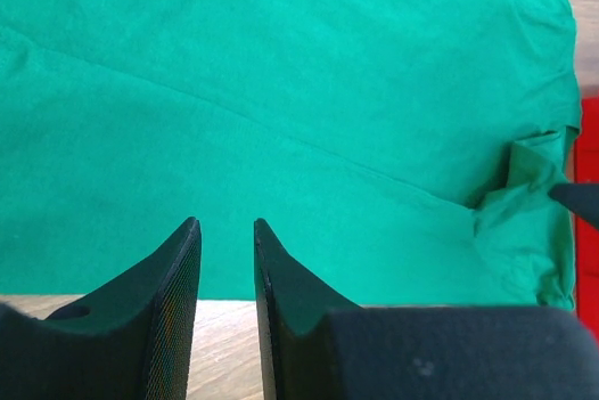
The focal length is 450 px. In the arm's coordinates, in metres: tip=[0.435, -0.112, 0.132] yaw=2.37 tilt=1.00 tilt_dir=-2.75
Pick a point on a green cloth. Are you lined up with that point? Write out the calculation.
Green cloth: pixel (337, 67)
Where the gripper would land if it went straight down: (125, 206)
Error right in the picture ≈ 0.152 m
Error up in the picture ≈ 0.093 m
Picture right, in the arm's axes = (cos(yaw), sin(yaw)) = (cos(2.37), sin(2.37)) = (-0.717, 0.697)
Picture up, in the arm's axes = (-sin(yaw), cos(yaw)) = (-0.697, -0.717)
Move = error right × picture right + error up × picture up = 0.152 × (-0.717, 0.697) + 0.093 × (-0.697, -0.717) = (-0.174, 0.039) m
Target = tip + move = (0.435, -0.112) + (-0.174, 0.039) = (0.261, -0.073) m
Distance to move = √((-0.174)² + 0.039²) = 0.178 m
Lined up (within 0.02 m)? 0.178 ≥ 0.02, so no
